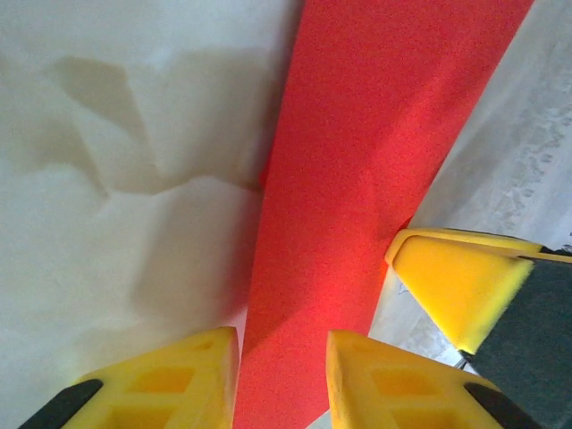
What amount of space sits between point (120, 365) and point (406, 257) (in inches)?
3.85

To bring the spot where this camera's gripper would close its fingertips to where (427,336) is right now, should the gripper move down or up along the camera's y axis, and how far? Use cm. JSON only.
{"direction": "down", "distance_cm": 6.4}

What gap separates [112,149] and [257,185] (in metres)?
0.033

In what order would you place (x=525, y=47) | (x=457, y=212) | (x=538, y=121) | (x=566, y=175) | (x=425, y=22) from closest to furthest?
(x=425, y=22) → (x=525, y=47) → (x=457, y=212) → (x=538, y=121) → (x=566, y=175)

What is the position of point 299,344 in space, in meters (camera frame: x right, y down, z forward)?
(0.007, 0.045, 0.124)

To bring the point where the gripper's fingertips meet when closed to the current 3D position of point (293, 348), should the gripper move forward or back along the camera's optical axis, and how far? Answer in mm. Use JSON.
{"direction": "forward", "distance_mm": 28}

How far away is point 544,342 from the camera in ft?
0.328

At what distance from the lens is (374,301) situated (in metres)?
0.160

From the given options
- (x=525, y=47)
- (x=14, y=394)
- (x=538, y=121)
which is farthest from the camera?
(x=538, y=121)

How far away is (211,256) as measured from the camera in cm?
8.1

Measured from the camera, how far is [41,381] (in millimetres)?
64

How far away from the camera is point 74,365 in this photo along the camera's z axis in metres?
0.068

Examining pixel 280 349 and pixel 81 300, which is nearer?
pixel 81 300

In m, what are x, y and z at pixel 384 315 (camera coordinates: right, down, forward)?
(0.056, 0.052, 0.187)

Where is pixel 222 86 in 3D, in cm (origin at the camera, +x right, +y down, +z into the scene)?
(-1.1, -2.4, 6.4)

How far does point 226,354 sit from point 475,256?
81 mm

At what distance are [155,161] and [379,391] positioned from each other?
5.6 cm

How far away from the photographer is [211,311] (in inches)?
3.50

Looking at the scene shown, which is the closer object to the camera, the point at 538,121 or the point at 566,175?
the point at 538,121

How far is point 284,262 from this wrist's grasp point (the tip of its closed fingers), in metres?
0.022

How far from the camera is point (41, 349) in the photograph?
0.202ft

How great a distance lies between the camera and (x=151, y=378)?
0.227 ft

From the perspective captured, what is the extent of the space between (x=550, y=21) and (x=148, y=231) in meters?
0.210

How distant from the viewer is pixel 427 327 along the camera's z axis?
0.276 meters

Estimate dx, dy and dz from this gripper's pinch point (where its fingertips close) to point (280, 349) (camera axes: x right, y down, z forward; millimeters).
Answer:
(-1, 9, 22)

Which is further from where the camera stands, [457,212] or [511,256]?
[457,212]
